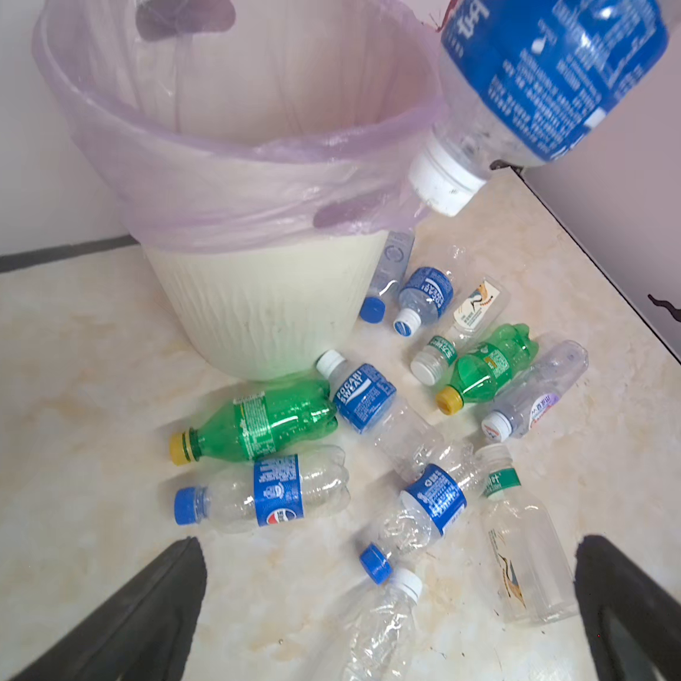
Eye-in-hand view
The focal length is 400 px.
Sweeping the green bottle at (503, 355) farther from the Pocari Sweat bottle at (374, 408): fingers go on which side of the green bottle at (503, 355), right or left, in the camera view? left
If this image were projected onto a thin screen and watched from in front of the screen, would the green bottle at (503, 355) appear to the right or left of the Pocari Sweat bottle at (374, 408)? right
